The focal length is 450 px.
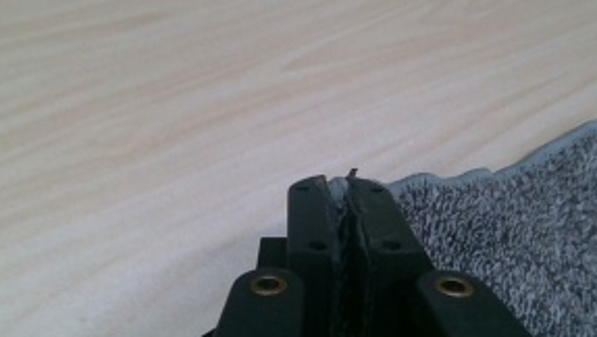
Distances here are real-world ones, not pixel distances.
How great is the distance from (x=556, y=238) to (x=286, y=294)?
12.6 cm

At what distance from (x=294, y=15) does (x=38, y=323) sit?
16.7 cm

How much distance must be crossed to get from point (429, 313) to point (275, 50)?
0.524 feet

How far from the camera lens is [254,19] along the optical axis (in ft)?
0.71

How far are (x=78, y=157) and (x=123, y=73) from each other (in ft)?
0.15

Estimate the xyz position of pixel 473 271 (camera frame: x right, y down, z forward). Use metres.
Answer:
(0.057, 0.034, 0.145)

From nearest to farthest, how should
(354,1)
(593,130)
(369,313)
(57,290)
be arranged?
(369,313), (57,290), (593,130), (354,1)

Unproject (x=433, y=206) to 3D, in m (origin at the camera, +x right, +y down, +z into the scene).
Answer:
(0.049, 0.014, 0.163)

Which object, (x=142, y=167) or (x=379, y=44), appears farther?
(x=379, y=44)

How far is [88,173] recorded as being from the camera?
0.17 m

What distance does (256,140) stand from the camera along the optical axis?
0.18 meters

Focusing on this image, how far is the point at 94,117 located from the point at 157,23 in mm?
59

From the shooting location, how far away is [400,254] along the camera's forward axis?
8.0 centimetres

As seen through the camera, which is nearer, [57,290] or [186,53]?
[57,290]

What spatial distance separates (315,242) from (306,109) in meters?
0.11

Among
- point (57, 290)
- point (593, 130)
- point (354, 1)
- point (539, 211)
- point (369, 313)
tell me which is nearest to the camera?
point (369, 313)

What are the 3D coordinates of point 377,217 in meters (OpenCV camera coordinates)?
(0.016, 0.010, 0.093)

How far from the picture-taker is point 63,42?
205mm

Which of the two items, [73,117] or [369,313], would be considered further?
[73,117]

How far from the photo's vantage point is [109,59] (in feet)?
0.66

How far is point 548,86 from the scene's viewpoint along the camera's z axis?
200mm

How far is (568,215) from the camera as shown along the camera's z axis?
16.3 cm

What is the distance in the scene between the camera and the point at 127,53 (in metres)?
0.20
